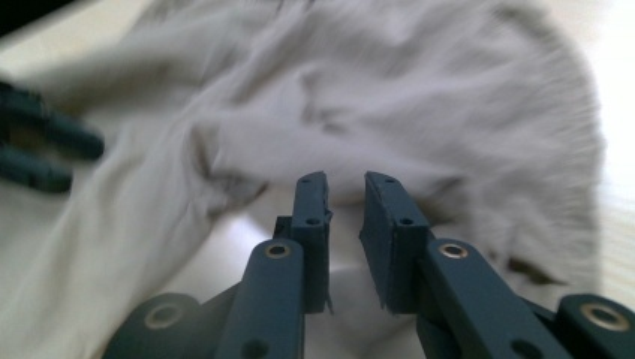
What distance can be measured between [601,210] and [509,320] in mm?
172

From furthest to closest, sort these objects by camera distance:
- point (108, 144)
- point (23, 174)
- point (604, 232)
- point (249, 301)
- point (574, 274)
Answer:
point (108, 144)
point (23, 174)
point (604, 232)
point (574, 274)
point (249, 301)

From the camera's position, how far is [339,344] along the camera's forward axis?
0.133 m

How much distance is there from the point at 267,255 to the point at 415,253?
3.4cm

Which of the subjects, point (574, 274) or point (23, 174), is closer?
point (574, 274)

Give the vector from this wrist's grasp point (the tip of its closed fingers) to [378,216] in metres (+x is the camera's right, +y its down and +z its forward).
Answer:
(0.008, 0.003, -0.025)

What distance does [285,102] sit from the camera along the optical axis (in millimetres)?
238

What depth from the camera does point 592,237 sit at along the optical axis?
6.19 inches

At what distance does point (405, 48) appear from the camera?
24.9 cm

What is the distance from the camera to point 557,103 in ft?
0.660

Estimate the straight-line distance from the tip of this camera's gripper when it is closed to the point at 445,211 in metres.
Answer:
0.083

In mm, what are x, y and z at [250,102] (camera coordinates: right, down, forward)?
(-51, -59, 249)

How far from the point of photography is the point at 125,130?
0.258m

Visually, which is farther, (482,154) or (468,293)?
(482,154)

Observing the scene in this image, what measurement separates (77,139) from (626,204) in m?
0.352

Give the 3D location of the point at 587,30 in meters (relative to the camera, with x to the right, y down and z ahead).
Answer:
(0.222, -0.122, 0.265)

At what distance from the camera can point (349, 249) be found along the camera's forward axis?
17.1 cm

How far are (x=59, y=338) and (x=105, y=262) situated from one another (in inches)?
1.71

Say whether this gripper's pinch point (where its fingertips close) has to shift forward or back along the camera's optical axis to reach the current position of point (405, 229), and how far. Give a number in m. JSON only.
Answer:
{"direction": "back", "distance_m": 0.039}

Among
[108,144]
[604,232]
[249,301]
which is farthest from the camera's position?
[108,144]

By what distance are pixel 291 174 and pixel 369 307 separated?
89mm

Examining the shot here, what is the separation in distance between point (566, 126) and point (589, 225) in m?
0.063

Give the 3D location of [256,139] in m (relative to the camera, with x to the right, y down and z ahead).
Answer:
(-0.039, -0.026, 0.214)

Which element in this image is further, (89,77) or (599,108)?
(89,77)

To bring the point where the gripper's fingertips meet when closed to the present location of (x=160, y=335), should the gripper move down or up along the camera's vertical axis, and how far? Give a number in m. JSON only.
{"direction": "down", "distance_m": 0.018}

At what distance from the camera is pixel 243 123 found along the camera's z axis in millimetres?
224

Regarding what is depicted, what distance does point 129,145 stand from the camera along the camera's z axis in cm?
24.4
